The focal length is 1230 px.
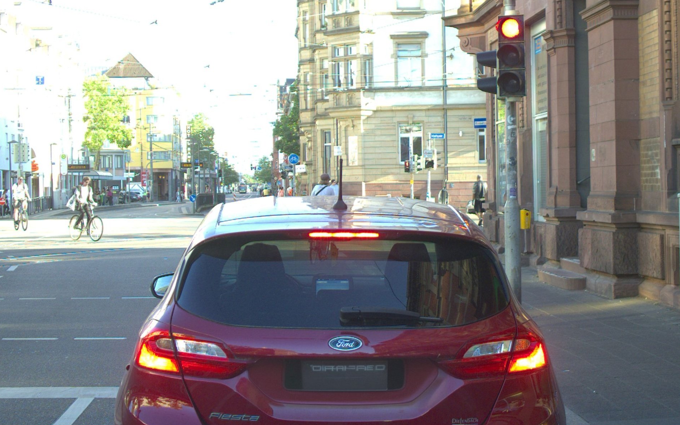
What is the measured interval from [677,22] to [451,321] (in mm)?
10250

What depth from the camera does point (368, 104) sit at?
62.2 meters

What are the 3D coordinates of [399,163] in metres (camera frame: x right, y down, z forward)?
(3.02, -2.46, 62.79)

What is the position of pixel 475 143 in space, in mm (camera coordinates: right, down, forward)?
(6895, -3455, 62317)

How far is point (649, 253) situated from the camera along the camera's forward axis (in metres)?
14.4

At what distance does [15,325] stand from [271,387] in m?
9.86

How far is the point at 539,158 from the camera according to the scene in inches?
778

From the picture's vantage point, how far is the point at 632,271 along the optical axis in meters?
14.4

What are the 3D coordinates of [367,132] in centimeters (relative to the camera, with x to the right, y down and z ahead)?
(144, -407, 6306)

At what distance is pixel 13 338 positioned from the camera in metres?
12.4

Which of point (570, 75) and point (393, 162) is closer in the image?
point (570, 75)

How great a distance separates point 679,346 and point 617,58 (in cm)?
507

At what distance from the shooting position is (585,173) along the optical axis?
17254mm

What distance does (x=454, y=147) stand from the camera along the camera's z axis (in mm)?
62553

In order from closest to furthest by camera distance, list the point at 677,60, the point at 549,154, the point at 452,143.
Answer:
the point at 677,60 < the point at 549,154 < the point at 452,143

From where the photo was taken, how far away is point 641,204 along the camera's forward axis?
47.6 feet

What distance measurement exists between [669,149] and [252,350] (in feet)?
34.4

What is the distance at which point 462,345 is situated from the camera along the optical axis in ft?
13.7

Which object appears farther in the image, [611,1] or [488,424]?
[611,1]

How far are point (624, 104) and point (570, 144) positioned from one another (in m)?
2.92

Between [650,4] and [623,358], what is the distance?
5.73 metres

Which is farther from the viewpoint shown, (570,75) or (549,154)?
(549,154)

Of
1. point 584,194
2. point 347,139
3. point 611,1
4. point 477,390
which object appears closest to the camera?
point 477,390
